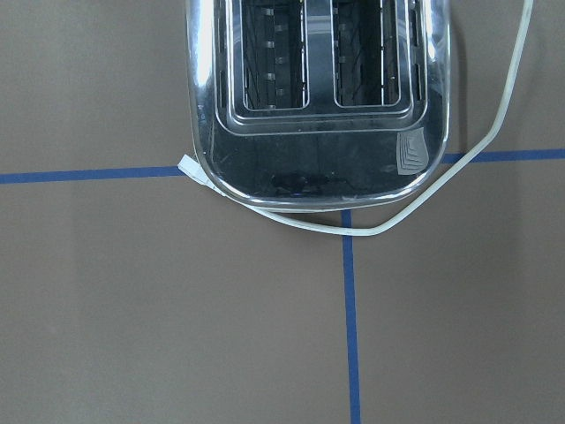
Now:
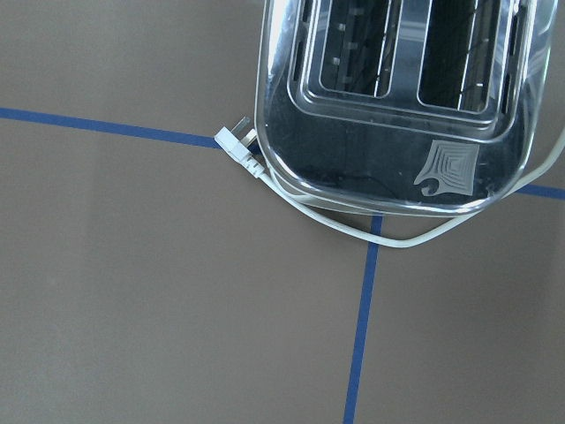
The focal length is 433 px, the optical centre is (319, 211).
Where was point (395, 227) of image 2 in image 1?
[364, 217]
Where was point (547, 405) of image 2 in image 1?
[539, 357]
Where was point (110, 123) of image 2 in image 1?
[78, 171]
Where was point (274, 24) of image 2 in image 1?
[194, 60]
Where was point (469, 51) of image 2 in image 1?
[381, 47]
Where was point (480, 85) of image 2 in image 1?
[393, 78]
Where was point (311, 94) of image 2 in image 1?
[239, 117]
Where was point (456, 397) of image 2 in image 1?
[452, 365]
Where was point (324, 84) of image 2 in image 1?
[249, 105]
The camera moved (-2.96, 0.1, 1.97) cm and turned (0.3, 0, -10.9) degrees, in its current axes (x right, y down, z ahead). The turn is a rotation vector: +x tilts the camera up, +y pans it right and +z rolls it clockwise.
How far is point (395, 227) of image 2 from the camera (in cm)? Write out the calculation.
Match in image 1: (364, 217)
Lens distortion: small
Without the rotation = (364, 217) rotated by (-0.3, 0, 10.9) degrees = (362, 228)
Shift in x = 362 − 395 = -33 px
Pixels from centre = 362 − 319 = 43 px
Depth = (focal length × move right − pixels from centre × move ahead) / shift = (433 × (-2.96) − 43 × 1.97) / (-33) = (-1281.68 − 84.71) / (-33) = -1366.39 / (-33) = 41.4 cm
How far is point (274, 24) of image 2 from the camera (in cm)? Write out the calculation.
Match in image 1: (194, 60)
Lens distortion: small
Without the rotation = (194, 60) rotated by (-0.3, 0, 10.9) degrees = (225, 42)
Shift in x = 225 − 274 = -49 px
Pixels from centre = 225 − 319 = -94 px
Depth = (focal length × move right − pixels from centre × move ahead) / shift = (433 × (-2.96) − (-94) × 1.97) / (-49) = (-1281.68 − (-185.18)) / (-49) = -1096.5 / (-49) = 22.4 cm
